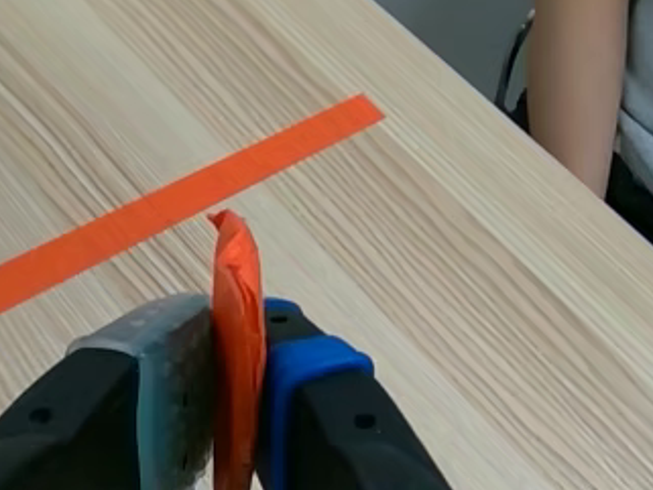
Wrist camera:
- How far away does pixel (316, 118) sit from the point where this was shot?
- about 40.9 centimetres
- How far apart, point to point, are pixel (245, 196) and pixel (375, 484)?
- about 29.8 centimetres
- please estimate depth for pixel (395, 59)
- about 45.3 centimetres
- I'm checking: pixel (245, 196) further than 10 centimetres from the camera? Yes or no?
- yes
